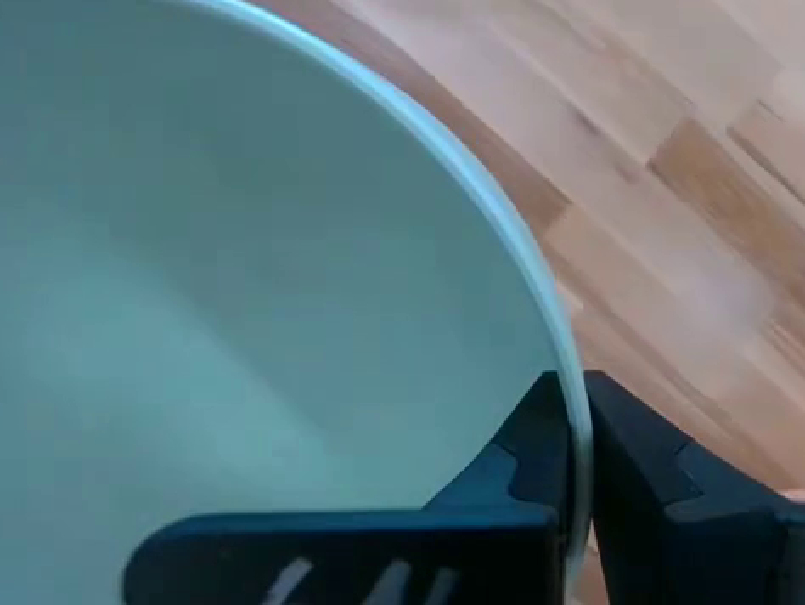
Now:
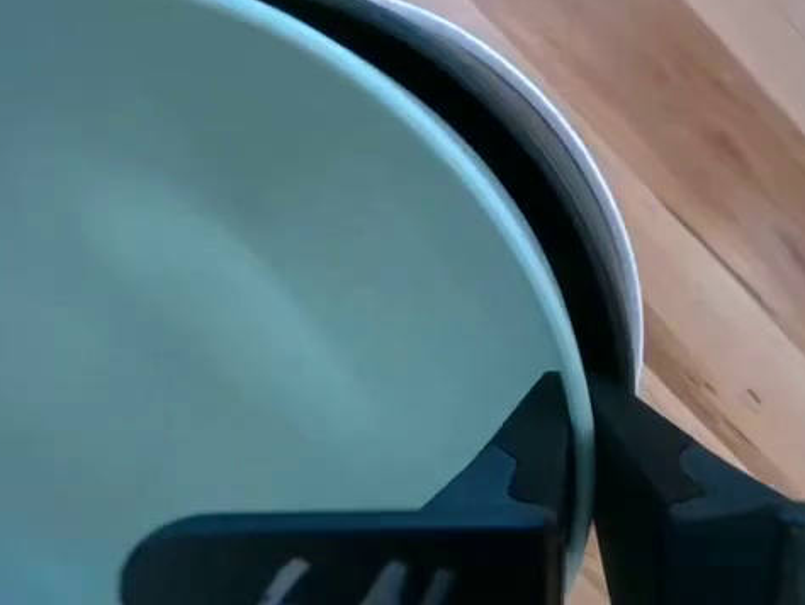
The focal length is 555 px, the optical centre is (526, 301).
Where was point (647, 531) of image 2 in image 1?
on the gripper
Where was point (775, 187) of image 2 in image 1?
[484, 158]
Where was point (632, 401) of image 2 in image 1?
on the gripper
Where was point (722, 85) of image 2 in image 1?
[452, 112]
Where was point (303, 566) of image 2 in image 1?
on the gripper
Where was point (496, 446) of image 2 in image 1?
on the gripper
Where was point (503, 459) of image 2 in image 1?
on the gripper
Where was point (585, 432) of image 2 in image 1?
on the gripper
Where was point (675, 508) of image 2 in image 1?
on the gripper
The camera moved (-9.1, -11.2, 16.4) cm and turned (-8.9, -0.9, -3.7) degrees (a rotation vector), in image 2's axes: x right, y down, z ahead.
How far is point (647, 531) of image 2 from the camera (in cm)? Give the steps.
Match in image 1: it moves with the camera, so can't triangulate
Depth ~ 6.4 cm
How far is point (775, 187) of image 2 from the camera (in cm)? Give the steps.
Match in image 1: (484, 158)
Lens distortion: small
Without the rotation = (484, 158) rotated by (8.9, 0.9, 3.7) degrees = (503, 59)
Parallax in x = 503 - 775 = -272 px
Pixels from centre = 503 - 526 = -23 px
Depth = (focal length * move right - pixels from centre * move ahead) / parallax = (555 * (-9.1) - (-23) * 16.4) / (-272) = (-5050.5 - (-377.2)) / (-272) = -4673.3 / (-272) = 17.2 cm
